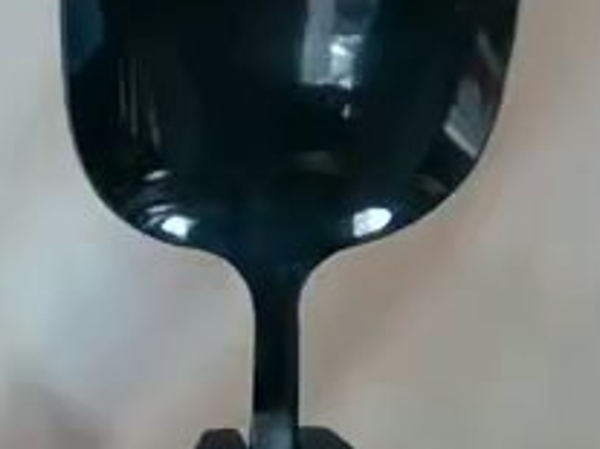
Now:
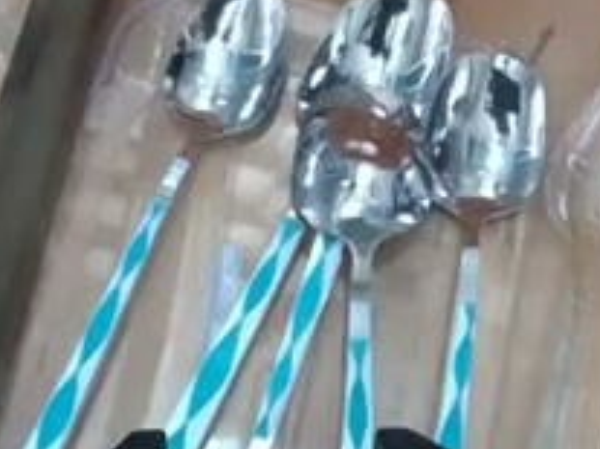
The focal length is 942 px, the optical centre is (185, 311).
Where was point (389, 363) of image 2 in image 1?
out of view
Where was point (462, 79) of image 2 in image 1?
out of view
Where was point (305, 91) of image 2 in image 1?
out of view
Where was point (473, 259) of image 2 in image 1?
out of view
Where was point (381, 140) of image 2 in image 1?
out of view
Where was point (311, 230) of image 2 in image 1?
out of view
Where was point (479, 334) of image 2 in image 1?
out of view
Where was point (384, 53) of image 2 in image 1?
out of view
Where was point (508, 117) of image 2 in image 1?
out of view
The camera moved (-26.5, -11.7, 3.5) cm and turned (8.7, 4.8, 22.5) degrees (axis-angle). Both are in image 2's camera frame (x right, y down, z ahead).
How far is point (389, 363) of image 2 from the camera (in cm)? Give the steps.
Match in image 1: out of view, so can't triangulate
Estimated depth ~ 28.2 cm
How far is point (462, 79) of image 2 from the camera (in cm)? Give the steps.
Match in image 1: out of view, so can't triangulate
Estimated depth ~ 28.5 cm
